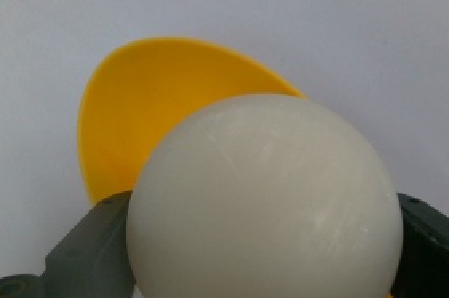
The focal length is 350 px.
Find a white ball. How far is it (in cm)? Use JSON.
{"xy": [266, 235], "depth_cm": 6.4}
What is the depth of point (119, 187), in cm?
11.0
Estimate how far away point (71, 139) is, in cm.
16.7
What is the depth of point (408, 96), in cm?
16.2
